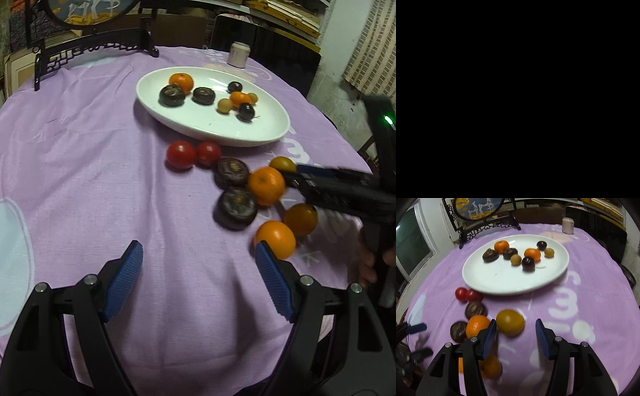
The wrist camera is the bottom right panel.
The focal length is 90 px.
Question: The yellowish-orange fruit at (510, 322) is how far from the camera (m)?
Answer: Around 0.110 meters

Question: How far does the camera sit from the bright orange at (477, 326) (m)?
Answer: Around 0.105 meters

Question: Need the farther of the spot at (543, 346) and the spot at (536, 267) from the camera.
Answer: The spot at (536, 267)

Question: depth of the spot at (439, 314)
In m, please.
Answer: Around 0.164 meters

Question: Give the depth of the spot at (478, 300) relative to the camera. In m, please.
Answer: Around 0.160 meters

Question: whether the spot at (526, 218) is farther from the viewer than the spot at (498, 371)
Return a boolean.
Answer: True

